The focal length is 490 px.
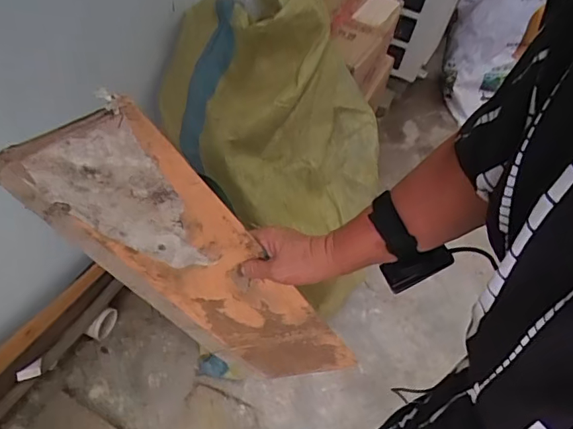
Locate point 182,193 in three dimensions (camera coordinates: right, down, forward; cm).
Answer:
(-10.0, -2.0, 47.2)

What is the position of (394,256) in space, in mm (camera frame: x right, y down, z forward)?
(108, 43, 511)

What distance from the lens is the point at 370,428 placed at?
119.9 centimetres

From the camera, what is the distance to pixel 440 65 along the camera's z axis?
7.579 ft

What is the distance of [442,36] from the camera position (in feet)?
7.328

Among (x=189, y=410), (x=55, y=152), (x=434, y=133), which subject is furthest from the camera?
(x=434, y=133)

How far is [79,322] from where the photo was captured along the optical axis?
3.798ft

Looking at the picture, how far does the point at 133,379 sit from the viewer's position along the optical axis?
120.6 centimetres

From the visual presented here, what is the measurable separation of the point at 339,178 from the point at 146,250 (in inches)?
20.50

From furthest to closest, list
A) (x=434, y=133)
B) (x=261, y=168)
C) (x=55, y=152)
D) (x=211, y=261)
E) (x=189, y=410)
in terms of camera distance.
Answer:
(x=434, y=133) > (x=189, y=410) > (x=261, y=168) > (x=211, y=261) > (x=55, y=152)

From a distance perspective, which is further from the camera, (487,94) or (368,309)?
(487,94)

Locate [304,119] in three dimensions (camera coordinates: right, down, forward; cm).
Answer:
(3.0, -16.9, 89.5)

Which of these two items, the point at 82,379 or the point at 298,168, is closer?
the point at 298,168

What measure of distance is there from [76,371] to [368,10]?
131.4cm

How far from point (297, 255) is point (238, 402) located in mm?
821

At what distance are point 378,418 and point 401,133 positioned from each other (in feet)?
4.239

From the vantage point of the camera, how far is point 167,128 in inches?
46.49

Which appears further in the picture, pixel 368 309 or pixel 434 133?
pixel 434 133

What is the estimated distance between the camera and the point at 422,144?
208.8 centimetres

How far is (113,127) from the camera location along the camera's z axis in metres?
0.409

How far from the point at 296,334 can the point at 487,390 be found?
0.400 metres

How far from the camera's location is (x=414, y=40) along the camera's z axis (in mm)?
2120

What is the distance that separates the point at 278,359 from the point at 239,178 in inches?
12.34
